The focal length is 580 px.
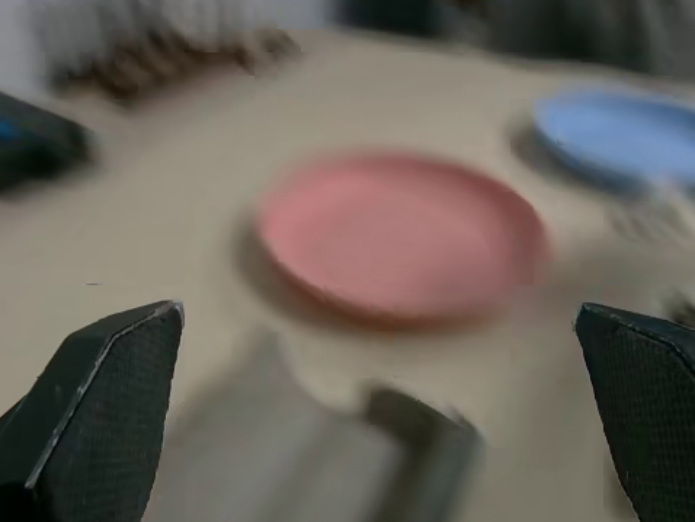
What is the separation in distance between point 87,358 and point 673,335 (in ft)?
0.255

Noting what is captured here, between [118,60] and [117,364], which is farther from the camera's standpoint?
[118,60]

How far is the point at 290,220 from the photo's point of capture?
39.2 centimetres

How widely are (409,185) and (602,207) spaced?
0.149 metres

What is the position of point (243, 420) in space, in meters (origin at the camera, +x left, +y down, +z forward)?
(0.049, 0.075, 0.266)

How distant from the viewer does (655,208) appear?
0.433 meters

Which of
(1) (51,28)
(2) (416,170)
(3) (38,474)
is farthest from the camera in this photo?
(1) (51,28)

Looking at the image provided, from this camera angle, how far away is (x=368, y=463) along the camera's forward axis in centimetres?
25.2

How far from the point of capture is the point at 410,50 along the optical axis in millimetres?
793

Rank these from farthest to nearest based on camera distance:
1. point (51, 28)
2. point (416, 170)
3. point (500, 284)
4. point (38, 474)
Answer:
1. point (51, 28)
2. point (416, 170)
3. point (500, 284)
4. point (38, 474)

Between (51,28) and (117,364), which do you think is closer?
(117,364)

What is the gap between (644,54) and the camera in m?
0.865

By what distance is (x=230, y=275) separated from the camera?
1.175 ft

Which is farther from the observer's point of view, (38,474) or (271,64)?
(271,64)

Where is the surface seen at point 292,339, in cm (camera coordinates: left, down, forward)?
(3.0, 4.3, 31.3)

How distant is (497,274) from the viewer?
1.182 ft

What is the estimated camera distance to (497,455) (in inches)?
10.17

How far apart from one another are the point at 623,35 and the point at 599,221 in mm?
586

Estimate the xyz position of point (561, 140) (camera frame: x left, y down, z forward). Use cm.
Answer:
(-19.6, -11.0, 53.1)

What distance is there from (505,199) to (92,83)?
0.470 metres

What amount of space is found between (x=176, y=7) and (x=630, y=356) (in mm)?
794

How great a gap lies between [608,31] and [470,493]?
85.0cm

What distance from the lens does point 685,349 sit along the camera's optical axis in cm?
7.5
